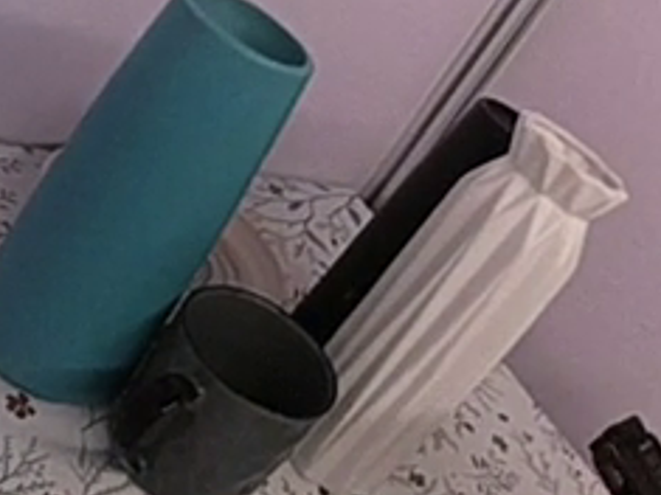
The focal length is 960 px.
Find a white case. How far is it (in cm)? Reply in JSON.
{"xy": [488, 260], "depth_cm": 47.4}
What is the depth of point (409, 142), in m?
0.936
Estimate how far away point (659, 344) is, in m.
0.769
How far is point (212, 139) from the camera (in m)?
0.411
